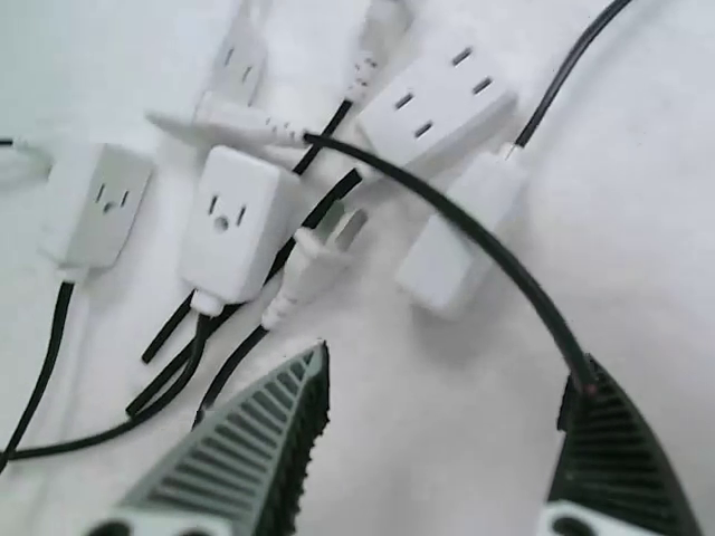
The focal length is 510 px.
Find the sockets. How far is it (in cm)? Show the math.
Pixel: (229, 218)
Edges: (220, 301), (260, 159)
Apparent span = √((260 - 220)² + (301 - 159)²) = 148 px
Real span ≈ 4.7 cm
Distance = focal length · real span / apparent span = 510 · 4.7 / 148 = 16.2 cm
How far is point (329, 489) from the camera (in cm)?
16.7
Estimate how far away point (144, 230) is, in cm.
18.0
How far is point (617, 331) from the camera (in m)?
0.149
